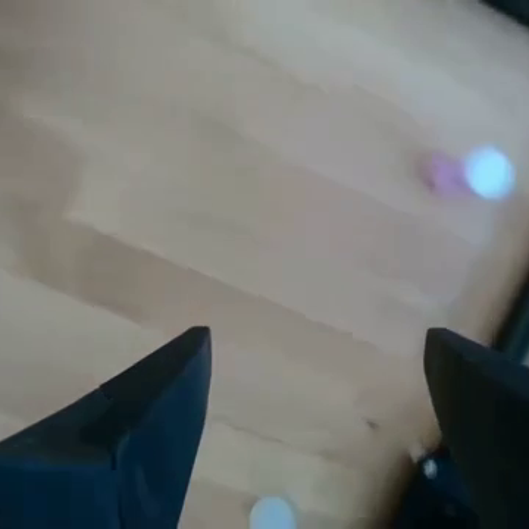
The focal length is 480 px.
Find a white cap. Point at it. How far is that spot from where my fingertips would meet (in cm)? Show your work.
Where the fingertips would meet: pixel (326, 341), depth ≈ 10.9 cm
White cap: pixel (490, 171), depth ≈ 33.7 cm
Ahead = object depth - fingertip depth = 33.7 - 10.9 = 22.8 cm
Right of the fingertips ≈ 13.9 cm
Down from the fingertips ≈ -8.2 cm
Total distance = √(ahead² + right² + down²) = √(22.8² + 13.9² + (-8.2)²) = 27.9 cm
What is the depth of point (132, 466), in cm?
6.1
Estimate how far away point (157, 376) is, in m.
0.075
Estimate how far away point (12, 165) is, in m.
0.298
